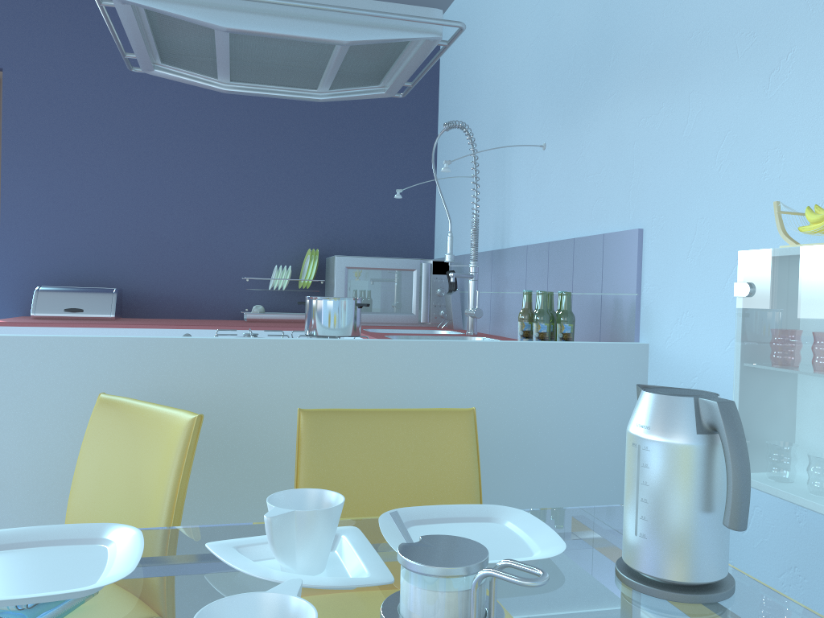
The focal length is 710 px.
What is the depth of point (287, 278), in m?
3.738
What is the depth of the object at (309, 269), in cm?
379.0
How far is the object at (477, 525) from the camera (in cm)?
93.4
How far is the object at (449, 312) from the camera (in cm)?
353.0
